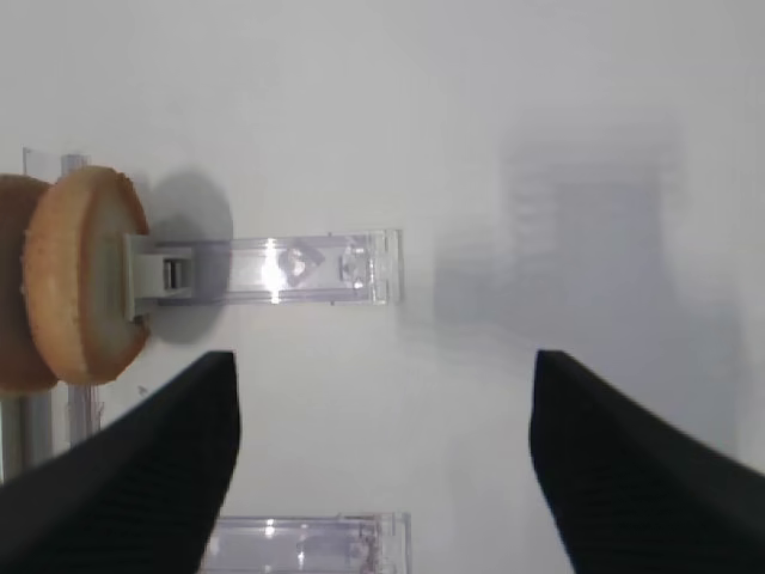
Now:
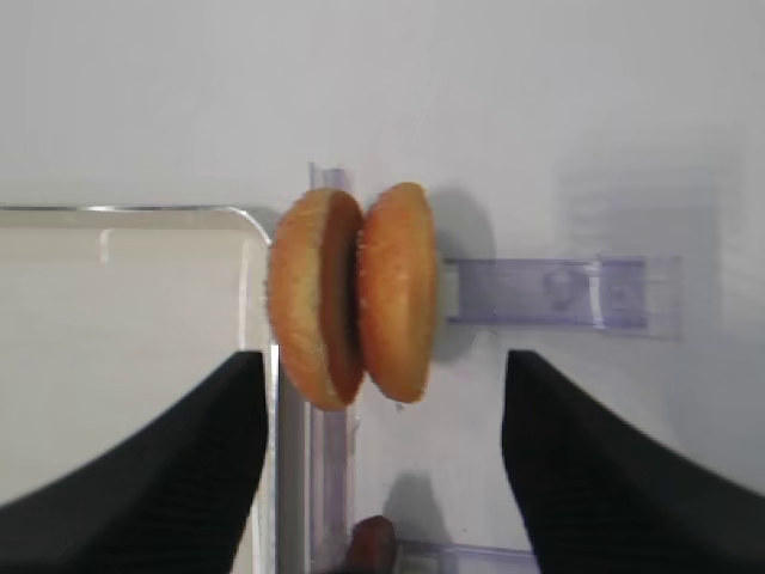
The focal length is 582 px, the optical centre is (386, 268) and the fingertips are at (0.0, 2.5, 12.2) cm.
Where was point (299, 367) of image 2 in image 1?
out of view
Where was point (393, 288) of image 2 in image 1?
[38, 271]
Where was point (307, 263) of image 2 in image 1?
out of view
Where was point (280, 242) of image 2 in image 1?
out of view
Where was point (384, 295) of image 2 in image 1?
[30, 279]
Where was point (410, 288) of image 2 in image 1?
[56, 271]
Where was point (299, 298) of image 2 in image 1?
out of view
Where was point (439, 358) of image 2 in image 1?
[174, 339]
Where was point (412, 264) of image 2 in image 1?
[59, 247]
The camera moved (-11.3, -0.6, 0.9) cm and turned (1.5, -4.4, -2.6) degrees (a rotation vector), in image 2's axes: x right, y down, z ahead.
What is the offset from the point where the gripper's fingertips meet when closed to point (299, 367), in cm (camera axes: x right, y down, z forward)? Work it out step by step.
Match in image 1: out of view, so can't triangulate
Depth ~ 21.2 cm
Right of the camera = (x - centre x) * depth / focal length = (299 - 386) * 21.2 / 582 = -3.2 cm
Down from the camera = (y - centre y) * depth / focal length = (367 - 268) * 21.2 / 582 = 3.6 cm
From the fingertips = (right, down, depth) - fingertips = (-3.2, 3.6, 21.2) - (0.0, 2.5, 12.2) = (-3.2, 1.1, 9.0) cm
Is that point where the fingertips would close? no
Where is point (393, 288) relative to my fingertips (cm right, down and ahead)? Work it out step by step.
Match in image 1: (38, 271)
Lens distortion: small
Without the rotation = (38, 271) rotated by (-1.5, 4.4, 2.6) degrees = (96, 272)
Shift in x = 96 - 393 = -297 px
Pixels from centre = 96 - 386 = -290 px
Depth = (focal length * move right - pixels from centre * move ahead) / shift = (582 * (-11.3) - (-290) * 0.9) / (-297) = (-6576.6 - (-261)) / (-297) = -6315.6 / (-297) = 21.3 cm
Right of the camera = (x - centre x) * depth / focal length = (393 - 386) * 21.3 / 582 = 0.3 cm
Down from the camera = (y - centre y) * depth / focal length = (288 - 268) * 21.3 / 582 = 0.7 cm
From the fingertips = (right, down, depth) - fingertips = (0.3, 0.7, 21.3) - (0.0, 2.5, 12.2) = (0.3, -1.8, 9.1) cm
Is that point where the fingertips would close? no
